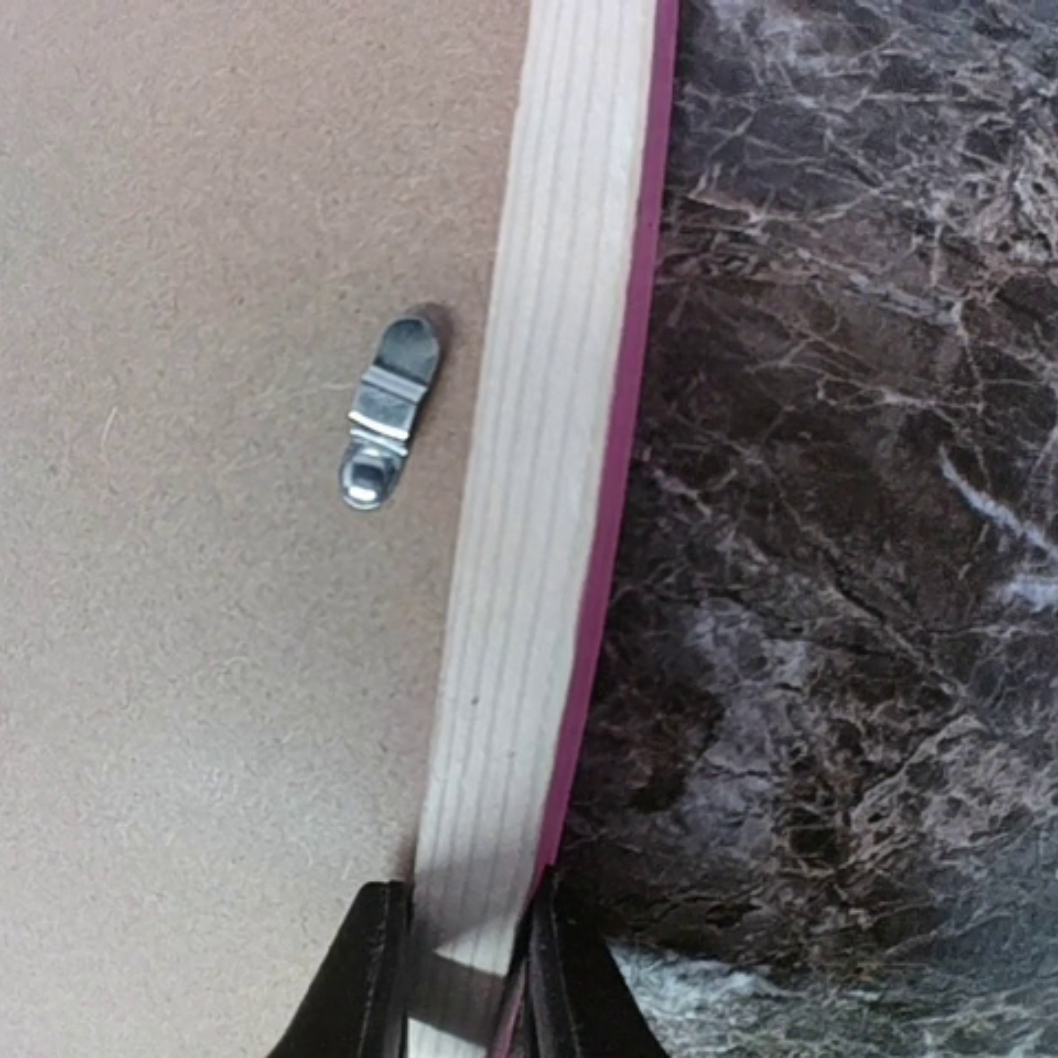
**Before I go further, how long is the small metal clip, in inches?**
1.0 inches

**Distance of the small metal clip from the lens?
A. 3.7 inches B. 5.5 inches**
A

